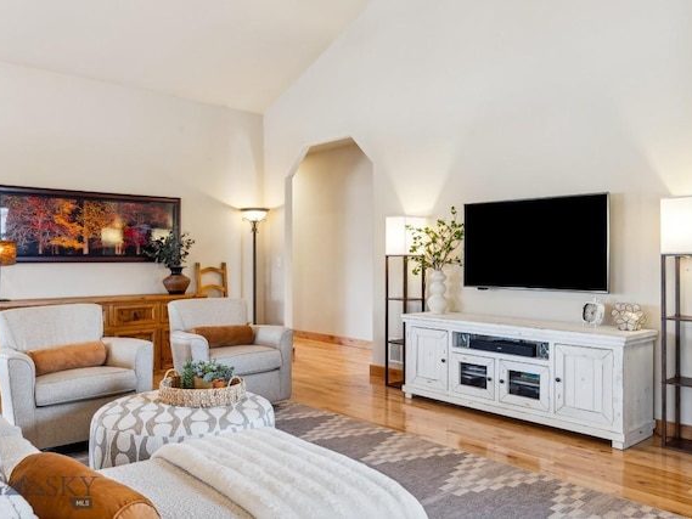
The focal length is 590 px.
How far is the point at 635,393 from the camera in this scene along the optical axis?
383 cm

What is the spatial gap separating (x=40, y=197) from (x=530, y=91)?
4.48m

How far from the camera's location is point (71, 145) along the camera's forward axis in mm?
5761

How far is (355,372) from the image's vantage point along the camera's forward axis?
6.09m

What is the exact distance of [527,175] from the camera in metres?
4.72

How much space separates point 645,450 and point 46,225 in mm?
5280

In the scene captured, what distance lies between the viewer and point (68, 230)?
5714 mm

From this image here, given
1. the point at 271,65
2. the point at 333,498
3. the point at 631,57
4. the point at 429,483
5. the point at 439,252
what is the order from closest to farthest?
1. the point at 333,498
2. the point at 429,483
3. the point at 631,57
4. the point at 439,252
5. the point at 271,65

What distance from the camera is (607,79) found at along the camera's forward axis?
4225mm

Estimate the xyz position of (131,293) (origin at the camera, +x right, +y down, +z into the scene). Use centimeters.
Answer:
(-225, 36, 617)

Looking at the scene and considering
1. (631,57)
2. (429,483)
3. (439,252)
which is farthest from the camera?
(439,252)

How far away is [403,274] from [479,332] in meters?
1.35

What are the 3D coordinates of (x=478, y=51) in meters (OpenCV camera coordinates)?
(1.12, -1.76, 5.02)

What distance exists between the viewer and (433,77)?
536cm

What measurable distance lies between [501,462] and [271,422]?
1367mm

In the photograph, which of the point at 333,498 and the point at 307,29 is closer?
the point at 333,498

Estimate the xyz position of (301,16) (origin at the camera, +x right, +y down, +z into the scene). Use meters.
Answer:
(-0.44, -2.37, 5.76)

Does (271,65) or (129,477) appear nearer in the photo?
(129,477)

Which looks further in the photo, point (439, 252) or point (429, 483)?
point (439, 252)

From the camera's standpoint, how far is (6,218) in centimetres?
533

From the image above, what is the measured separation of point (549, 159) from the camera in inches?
180

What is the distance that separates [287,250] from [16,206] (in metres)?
2.91

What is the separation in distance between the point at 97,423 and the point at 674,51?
4.17 meters
